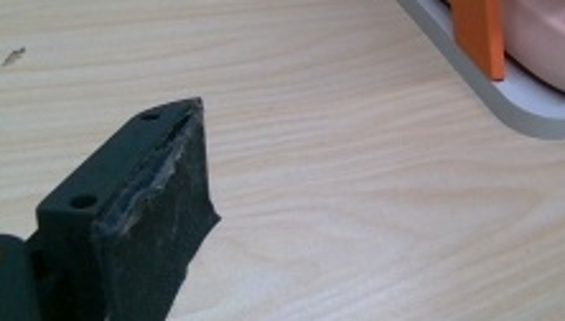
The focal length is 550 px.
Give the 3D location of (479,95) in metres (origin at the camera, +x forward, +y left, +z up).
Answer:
(0.254, -0.095, 0.031)

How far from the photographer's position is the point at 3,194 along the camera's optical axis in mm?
208

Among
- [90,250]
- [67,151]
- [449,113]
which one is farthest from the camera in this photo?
[449,113]

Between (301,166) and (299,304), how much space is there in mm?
61

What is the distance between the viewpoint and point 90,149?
0.225 metres

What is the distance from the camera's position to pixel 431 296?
177mm

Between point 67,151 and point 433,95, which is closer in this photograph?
point 67,151

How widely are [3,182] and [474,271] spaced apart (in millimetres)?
168

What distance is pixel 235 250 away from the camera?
19.0 cm

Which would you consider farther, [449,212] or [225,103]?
[225,103]

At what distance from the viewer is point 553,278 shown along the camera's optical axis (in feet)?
0.596

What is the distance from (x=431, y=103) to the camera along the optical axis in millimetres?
252

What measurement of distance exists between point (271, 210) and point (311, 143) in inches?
1.56

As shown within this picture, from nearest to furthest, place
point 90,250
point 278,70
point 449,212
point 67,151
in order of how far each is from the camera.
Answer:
point 90,250
point 449,212
point 67,151
point 278,70

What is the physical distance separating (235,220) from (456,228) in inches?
3.12

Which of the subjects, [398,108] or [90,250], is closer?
[90,250]

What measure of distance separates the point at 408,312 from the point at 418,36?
0.172 m

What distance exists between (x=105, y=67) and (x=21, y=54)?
0.040m

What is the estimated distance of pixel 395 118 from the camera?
9.57 inches

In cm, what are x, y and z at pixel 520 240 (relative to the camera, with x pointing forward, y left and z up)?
(19.4, -8.6, -2.9)

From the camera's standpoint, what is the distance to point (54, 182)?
0.697ft

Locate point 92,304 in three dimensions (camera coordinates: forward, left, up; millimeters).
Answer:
(72, 22, -17)

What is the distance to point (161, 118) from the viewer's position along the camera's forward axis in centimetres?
9.2
